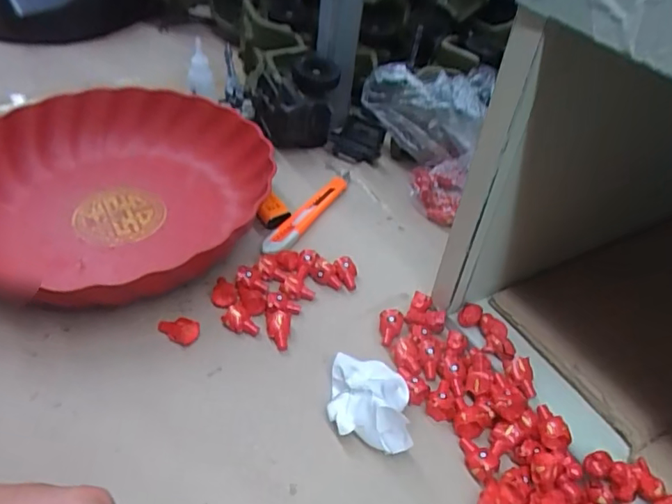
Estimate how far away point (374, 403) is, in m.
0.306
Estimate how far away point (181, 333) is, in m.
0.357
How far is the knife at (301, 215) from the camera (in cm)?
47.2
